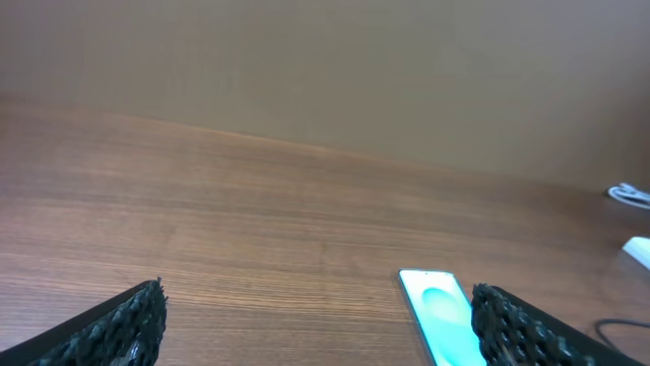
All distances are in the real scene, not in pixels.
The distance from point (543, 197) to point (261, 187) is 578 mm.
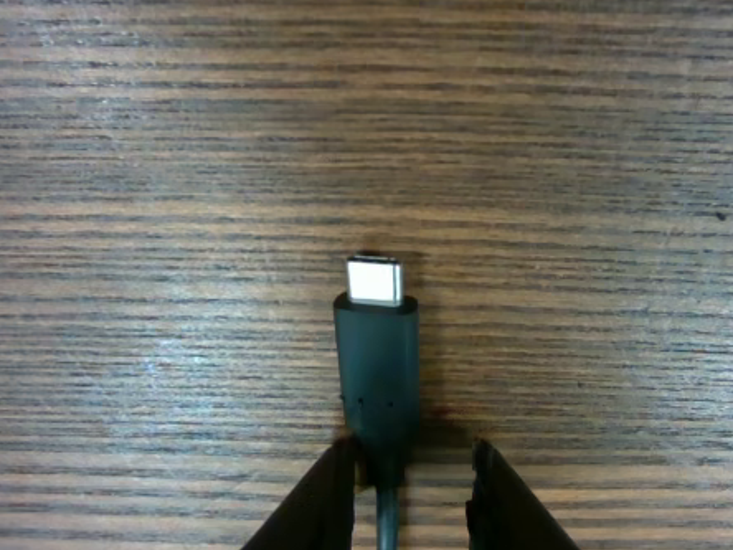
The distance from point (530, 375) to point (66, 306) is 74 mm.
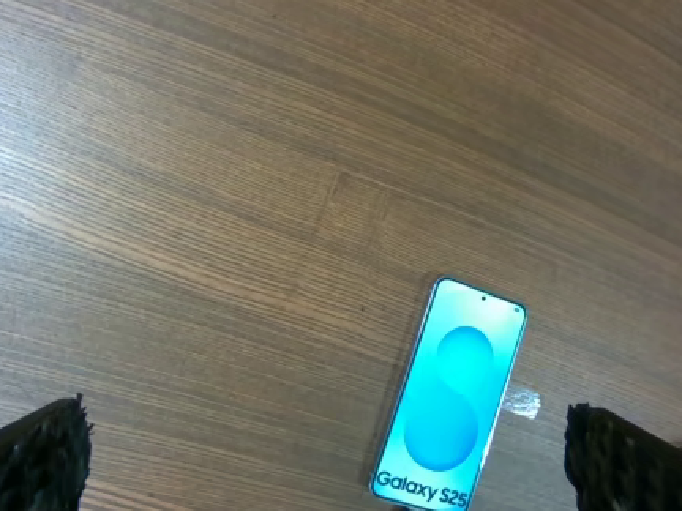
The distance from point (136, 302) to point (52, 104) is 122 mm.
